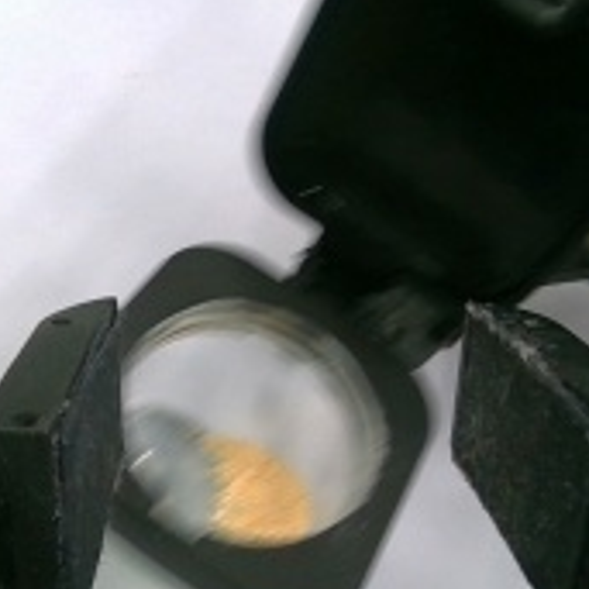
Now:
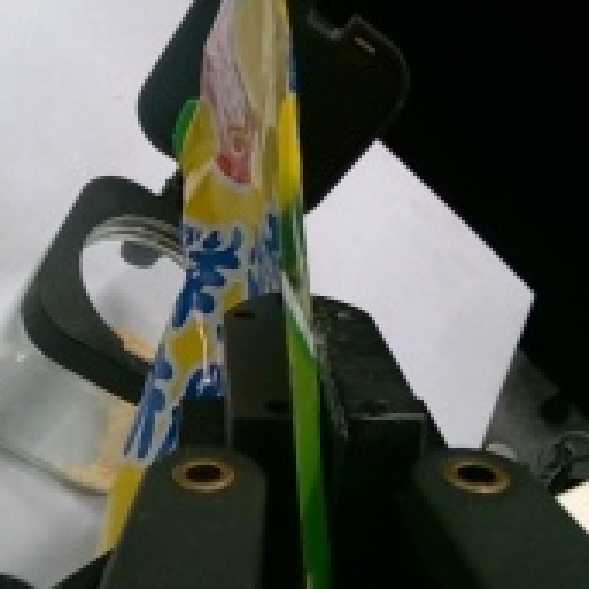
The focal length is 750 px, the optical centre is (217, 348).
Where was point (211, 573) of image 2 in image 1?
on the gripper
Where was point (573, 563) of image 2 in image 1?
on the gripper
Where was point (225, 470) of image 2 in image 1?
on the gripper
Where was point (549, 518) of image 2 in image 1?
on the gripper
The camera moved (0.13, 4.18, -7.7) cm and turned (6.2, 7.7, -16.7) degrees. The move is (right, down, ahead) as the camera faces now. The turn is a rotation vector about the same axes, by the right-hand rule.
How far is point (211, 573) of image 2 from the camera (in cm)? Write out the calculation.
Match in image 1: it moves with the camera, so can't triangulate
Estimated depth ≈ 6.2 cm
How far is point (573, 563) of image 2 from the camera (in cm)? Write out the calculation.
Match in image 1: it moves with the camera, so can't triangulate
Estimated depth ≈ 6.2 cm
